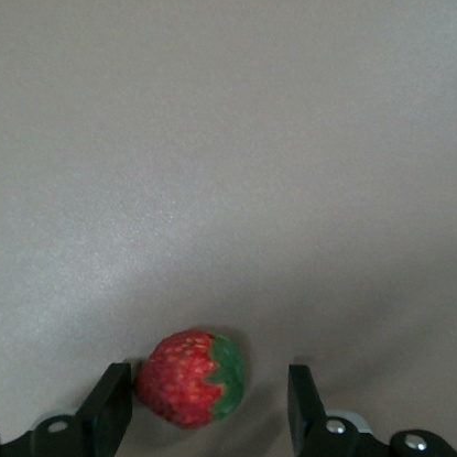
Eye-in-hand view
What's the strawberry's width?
3.3 cm

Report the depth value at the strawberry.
14.1 cm

